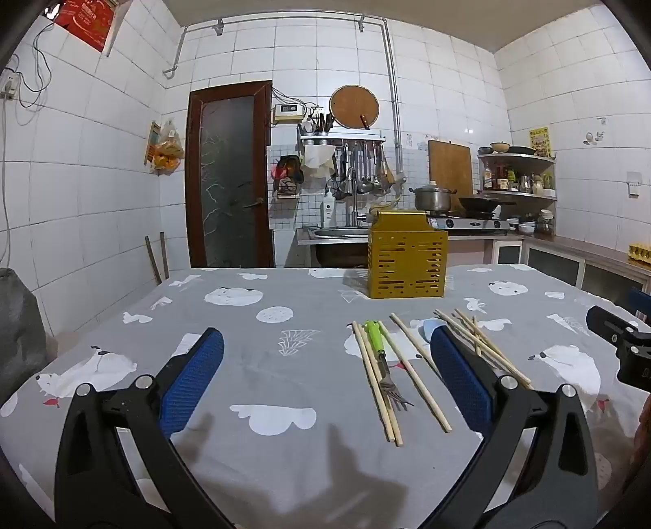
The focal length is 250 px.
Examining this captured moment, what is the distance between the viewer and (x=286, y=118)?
152.9cm

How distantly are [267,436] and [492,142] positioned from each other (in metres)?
2.564

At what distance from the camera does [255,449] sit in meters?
0.151

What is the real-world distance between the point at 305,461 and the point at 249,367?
0.142 metres

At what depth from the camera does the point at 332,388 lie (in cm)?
22.9

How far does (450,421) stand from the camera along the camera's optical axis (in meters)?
0.167

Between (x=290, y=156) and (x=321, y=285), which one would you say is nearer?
(x=321, y=285)

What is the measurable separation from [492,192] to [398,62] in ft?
4.388

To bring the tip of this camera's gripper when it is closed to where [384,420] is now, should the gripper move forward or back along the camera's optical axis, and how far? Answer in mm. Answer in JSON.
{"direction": "forward", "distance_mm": 50}

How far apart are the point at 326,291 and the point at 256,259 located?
1356 mm

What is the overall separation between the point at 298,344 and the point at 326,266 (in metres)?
1.035

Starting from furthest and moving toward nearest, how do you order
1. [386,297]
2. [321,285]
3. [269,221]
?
[269,221] → [321,285] → [386,297]

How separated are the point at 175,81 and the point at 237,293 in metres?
1.992

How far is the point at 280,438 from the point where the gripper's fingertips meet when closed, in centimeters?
12.2

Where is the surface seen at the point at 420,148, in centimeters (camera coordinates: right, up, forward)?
(72.9, 85.7, 171.3)

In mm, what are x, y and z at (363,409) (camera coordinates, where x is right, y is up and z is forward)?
(35, -137, 198)

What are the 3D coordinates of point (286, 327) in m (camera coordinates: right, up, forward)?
(-0.058, -0.100, 0.361)

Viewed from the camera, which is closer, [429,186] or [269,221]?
[429,186]

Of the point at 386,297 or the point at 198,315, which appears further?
the point at 386,297

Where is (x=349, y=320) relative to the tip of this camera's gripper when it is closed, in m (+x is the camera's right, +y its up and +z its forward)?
(0.037, -0.060, 0.254)

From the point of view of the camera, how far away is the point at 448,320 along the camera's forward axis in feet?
1.158

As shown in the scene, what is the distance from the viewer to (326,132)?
1557mm

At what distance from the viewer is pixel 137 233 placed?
1289 mm

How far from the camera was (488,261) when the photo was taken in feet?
4.498

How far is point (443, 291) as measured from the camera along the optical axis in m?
0.460

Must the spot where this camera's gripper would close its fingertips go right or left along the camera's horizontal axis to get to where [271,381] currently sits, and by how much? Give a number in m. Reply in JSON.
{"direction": "left", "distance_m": 0.057}

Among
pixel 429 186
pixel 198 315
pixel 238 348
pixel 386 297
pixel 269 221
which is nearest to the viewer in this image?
pixel 238 348
